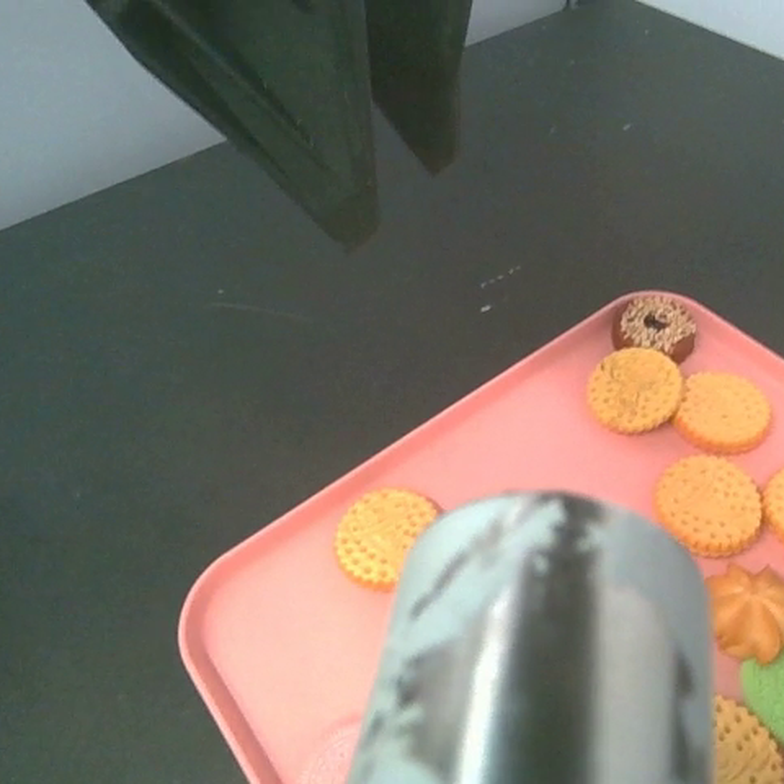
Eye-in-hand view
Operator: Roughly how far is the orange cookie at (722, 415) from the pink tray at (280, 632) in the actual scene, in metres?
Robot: My estimate is 0.223 m.
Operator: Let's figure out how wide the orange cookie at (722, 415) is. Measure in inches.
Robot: 1.6 in
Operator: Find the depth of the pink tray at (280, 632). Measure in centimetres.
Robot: That's 28.7 cm.
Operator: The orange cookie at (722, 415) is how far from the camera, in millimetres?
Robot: It's 341 mm away.
